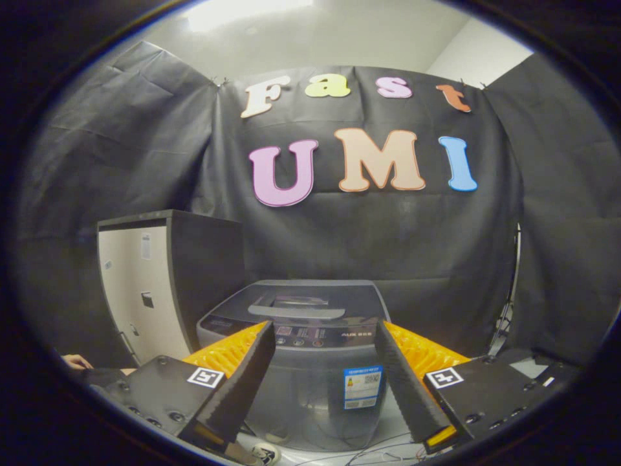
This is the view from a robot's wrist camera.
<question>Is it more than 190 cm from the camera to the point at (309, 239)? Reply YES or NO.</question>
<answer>NO</answer>
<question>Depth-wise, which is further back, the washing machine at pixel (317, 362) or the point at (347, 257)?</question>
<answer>the point at (347, 257)</answer>
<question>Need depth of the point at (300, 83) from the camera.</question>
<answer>81.2 cm</answer>
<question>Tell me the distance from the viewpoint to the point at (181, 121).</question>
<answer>73.5 cm</answer>
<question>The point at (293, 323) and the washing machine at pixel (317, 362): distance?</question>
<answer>10.3 cm</answer>
